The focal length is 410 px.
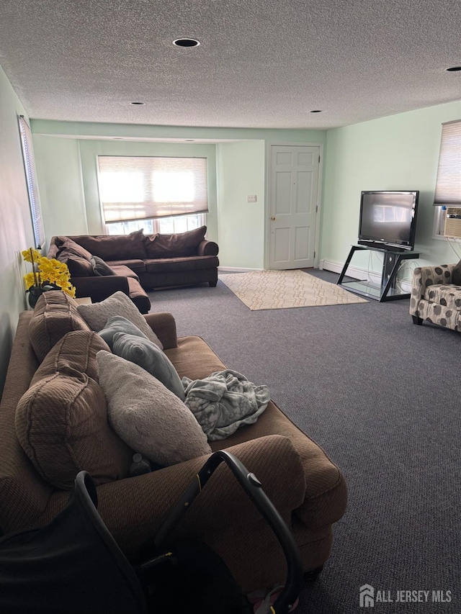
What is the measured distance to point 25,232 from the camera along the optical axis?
3.70 m

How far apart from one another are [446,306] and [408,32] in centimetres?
242

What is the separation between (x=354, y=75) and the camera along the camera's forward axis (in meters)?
3.44

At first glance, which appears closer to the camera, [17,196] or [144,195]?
[17,196]

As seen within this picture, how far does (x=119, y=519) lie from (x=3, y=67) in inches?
138

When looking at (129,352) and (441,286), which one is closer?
(129,352)

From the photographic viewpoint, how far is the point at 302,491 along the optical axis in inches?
49.9

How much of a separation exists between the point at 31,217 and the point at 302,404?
3.39 m

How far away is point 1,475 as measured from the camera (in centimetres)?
100

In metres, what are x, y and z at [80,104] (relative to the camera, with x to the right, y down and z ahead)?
(-1.68, -2.27, 4.58)

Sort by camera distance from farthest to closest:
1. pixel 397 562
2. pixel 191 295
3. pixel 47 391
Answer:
pixel 191 295 → pixel 397 562 → pixel 47 391

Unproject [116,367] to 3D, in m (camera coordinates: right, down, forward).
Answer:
(-0.41, 0.22, 1.46)

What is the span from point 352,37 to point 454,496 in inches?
105

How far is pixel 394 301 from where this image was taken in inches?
205

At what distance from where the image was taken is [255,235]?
718cm

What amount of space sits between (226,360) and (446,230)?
9.66 ft

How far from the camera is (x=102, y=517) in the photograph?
42.3 inches

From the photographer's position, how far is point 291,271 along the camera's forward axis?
7.19 m

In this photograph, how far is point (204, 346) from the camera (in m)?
2.61

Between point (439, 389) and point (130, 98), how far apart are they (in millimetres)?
3982

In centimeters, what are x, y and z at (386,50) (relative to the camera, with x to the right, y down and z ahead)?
(107, -176, 280)

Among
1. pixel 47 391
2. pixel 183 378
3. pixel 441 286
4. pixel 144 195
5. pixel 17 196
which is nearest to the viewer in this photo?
pixel 47 391
